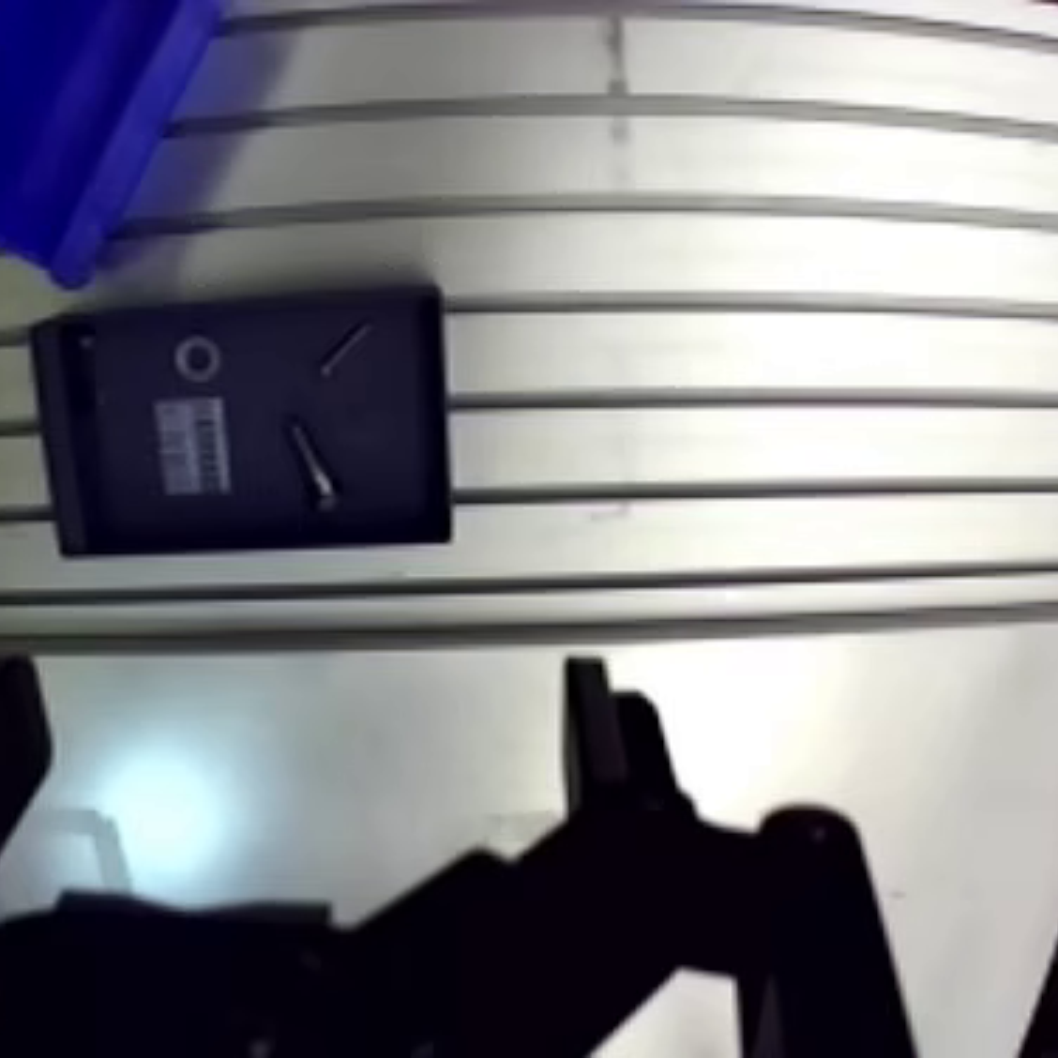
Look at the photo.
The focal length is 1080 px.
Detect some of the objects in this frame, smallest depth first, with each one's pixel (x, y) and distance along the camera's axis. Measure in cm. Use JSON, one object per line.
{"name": "metal ring", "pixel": [198, 358], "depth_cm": 52.9}
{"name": "black tray", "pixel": [282, 420], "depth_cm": 54.1}

